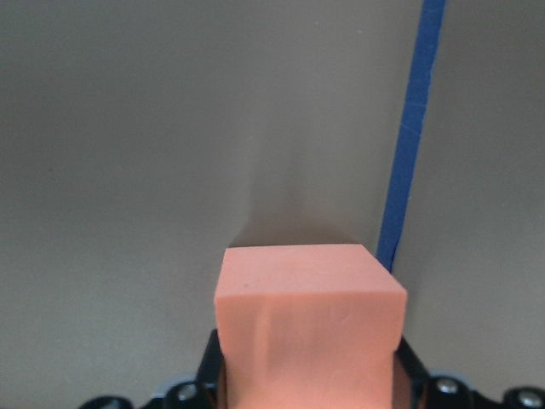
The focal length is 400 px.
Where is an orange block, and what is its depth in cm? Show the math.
Location: (309, 315)
Endpoints: (218, 326), (402, 326)
Size in pixels = 402 - 218 = 184 px
Actual size: about 6.0 cm
Distance from the camera = focal length * actual size / size in pixels = 400 * 6.0 / 184 = 13.0 cm
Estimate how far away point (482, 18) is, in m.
0.166
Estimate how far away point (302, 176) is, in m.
0.178
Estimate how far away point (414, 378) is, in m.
0.116
